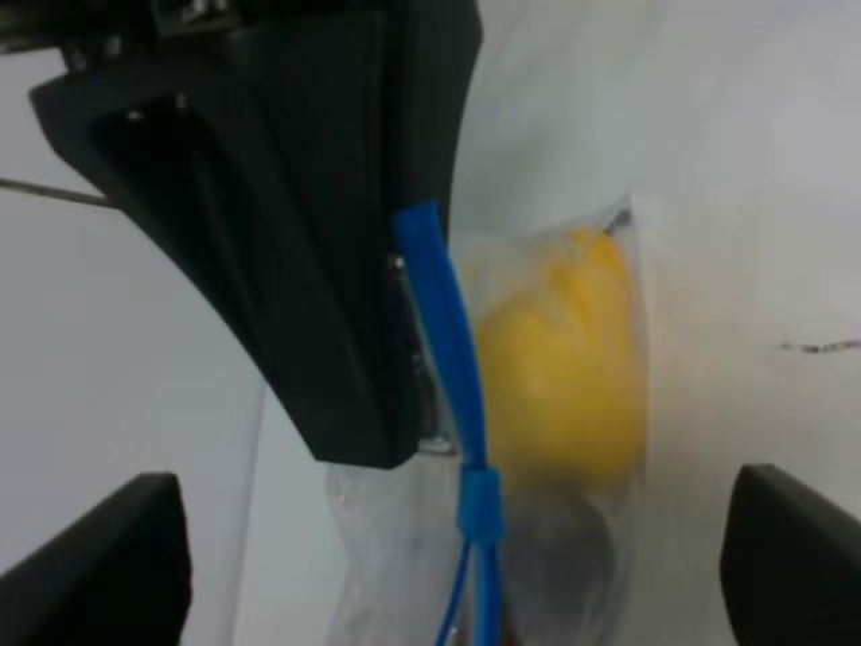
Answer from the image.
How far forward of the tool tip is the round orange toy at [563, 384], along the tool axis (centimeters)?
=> 8.5 centimeters
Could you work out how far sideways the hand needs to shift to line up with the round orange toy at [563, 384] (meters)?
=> right by 0.029 meters
